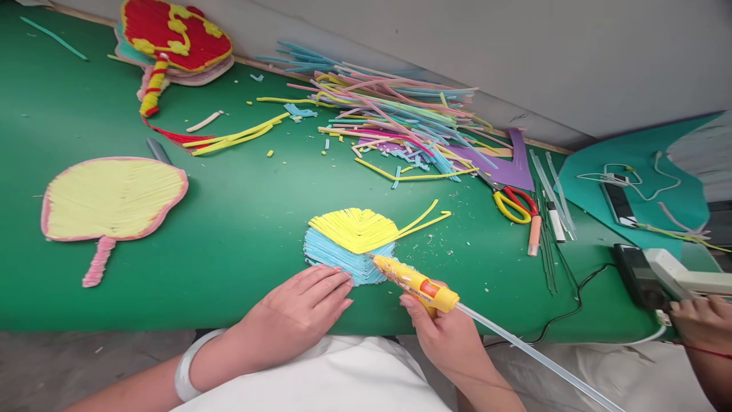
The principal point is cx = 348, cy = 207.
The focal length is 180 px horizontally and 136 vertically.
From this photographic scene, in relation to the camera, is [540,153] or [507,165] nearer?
[507,165]

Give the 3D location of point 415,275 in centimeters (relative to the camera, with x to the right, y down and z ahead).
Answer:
(7.5, 10.0, 20.0)

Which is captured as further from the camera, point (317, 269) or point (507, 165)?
point (507, 165)

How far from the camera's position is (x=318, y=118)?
355 millimetres

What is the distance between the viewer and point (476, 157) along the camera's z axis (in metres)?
0.427

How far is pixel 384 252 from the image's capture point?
278 millimetres

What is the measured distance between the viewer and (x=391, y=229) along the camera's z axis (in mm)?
290

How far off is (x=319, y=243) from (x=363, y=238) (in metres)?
0.067

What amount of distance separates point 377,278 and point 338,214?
0.136 m

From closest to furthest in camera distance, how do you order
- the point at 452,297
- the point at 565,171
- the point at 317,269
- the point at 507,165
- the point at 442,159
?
the point at 452,297 < the point at 317,269 < the point at 442,159 < the point at 507,165 < the point at 565,171

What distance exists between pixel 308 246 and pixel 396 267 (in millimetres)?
124

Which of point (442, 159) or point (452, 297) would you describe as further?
point (442, 159)

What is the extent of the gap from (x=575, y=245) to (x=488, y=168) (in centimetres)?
29.5

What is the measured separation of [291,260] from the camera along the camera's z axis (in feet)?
0.804

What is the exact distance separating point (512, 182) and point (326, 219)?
1.503ft

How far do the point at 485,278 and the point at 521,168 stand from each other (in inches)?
15.00

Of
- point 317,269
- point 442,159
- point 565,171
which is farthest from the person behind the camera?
point 565,171

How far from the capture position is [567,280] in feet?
1.178

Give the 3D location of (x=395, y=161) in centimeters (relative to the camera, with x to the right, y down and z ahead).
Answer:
(9.3, -12.5, 36.0)

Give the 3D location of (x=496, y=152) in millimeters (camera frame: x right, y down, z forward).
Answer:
(370, -184, 449)

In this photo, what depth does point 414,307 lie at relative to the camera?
7.88 inches

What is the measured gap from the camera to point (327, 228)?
0.267 m

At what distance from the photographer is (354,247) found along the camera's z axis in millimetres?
268
